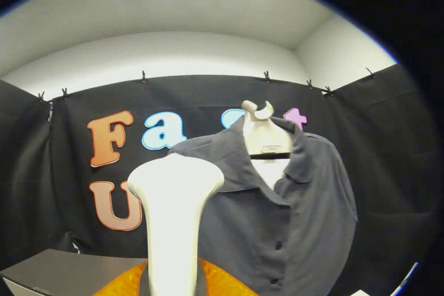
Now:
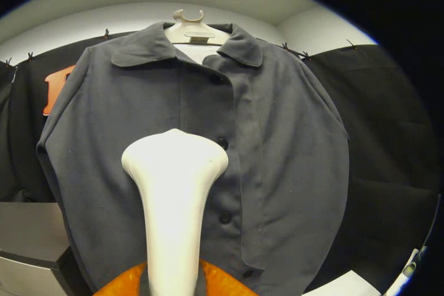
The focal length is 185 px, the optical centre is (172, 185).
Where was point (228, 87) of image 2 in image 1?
[288, 209]
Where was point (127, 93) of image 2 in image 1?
[226, 215]
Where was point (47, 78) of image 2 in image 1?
[90, 125]
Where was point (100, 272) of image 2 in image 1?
out of view
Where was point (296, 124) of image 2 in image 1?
[323, 222]
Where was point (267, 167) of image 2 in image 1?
[301, 254]
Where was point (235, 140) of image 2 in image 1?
[287, 242]
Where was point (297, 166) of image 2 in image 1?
[319, 249]
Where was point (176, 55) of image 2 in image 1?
[259, 185]
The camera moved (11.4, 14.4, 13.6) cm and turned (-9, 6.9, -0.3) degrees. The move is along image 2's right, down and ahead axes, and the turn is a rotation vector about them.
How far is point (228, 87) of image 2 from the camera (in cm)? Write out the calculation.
Match in image 1: (288, 209)
Lens distortion: too large to triangulate
Depth by eye: about 19.3 cm
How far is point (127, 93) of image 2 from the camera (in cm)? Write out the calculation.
Match in image 1: (226, 215)
Lens distortion: too large to triangulate
Depth by eye: about 20.0 cm
